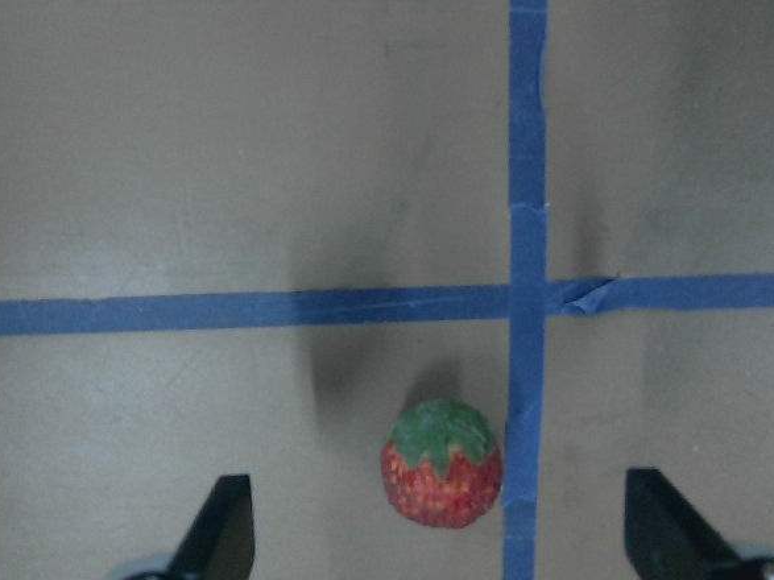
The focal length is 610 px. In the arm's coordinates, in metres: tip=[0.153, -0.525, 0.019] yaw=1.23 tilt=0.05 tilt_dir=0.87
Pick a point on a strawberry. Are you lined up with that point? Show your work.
Strawberry: at (441, 455)
Where the gripper would land: (434, 486)
Error right in the image: about 0.001 m
Error up in the image: about 0.013 m
Image right, in the arm's axes = (cos(yaw), sin(yaw)) = (cos(1.23), sin(1.23)) = (0.334, 0.942)
Image up, in the arm's axes = (-sin(yaw), cos(yaw)) = (-0.942, 0.334)
Move = error right * image right + error up * image up = 0.001 * (0.334, 0.942) + 0.013 * (-0.942, 0.334) = (-0.012, 0.005) m
Target = tip + move = (0.153, -0.525) + (-0.012, 0.005) = (0.141, -0.520) m
Distance to move = sqrt((-0.012)^2 + 0.005^2) = 0.013 m
Lined up (within 0.02 m)? 0.013 < 0.02, so yes
